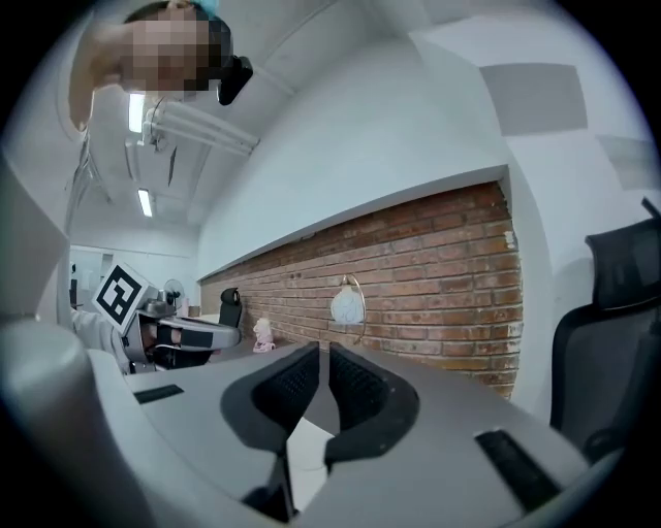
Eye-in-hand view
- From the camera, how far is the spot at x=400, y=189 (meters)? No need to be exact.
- 0.48 meters
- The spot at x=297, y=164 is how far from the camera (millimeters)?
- 891 millimeters
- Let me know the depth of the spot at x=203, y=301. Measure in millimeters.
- 3171 millimeters
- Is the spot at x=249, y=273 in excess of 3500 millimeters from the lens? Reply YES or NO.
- NO
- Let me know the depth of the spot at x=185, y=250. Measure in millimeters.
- 3022 millimeters
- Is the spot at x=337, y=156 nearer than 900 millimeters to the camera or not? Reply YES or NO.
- YES
